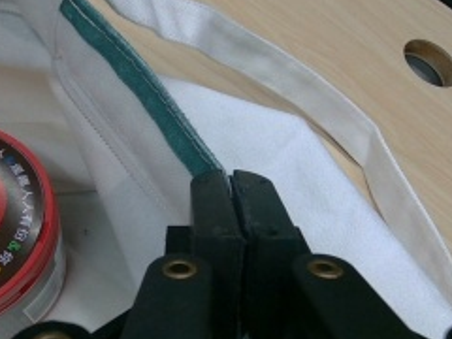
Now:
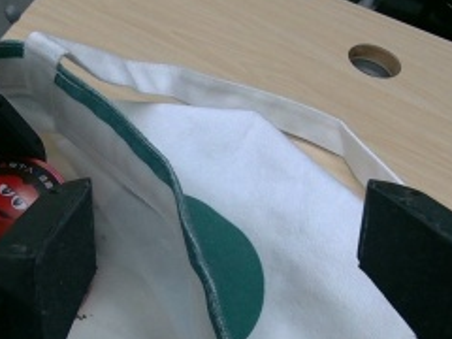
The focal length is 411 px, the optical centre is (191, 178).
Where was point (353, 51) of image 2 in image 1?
[408, 46]
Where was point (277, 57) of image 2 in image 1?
[323, 36]
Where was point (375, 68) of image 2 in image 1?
[426, 71]
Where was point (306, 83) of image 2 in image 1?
[350, 75]
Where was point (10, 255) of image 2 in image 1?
on the gripper
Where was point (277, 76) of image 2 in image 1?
[320, 59]
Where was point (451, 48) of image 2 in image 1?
out of view
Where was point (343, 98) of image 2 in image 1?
[390, 102]
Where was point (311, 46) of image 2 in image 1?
[364, 29]
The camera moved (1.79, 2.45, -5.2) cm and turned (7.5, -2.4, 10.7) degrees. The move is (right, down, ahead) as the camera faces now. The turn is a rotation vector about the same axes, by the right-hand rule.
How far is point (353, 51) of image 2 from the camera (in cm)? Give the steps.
Same point in image 1: (408, 46)
Lens distortion: small
With the camera's turn undone = (408, 46) rotated by (-7.5, 2.4, -10.7) degrees = (398, 62)
Disparity in x = 398 − 353 = 45 px
Pixels from centre = 398 − 191 = 207 px
Depth = (focal length × move right − pixels from centre × move ahead) ÷ disparity = (411 × 1.79 − 207 × (-5.2)) ÷ 45 = (735.69 − (-1076.4)) ÷ 45 = 1812.09 ÷ 45 = 40.3 cm
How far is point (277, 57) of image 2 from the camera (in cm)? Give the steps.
Same point in image 1: (323, 36)
Lens distortion: small
With the camera's turn undone = (323, 36) rotated by (-7.5, 2.4, -10.7) degrees = (313, 70)
Disparity in x = 313 − 277 = 36 px
Pixels from centre = 313 − 191 = 122 px
Depth = (focal length × move right − pixels from centre × move ahead) ÷ disparity = (411 × 1.79 − 122 × (-5.2)) ÷ 36 = (735.69 − (-634.4)) ÷ 36 = 1370.09 ÷ 36 = 38.1 cm
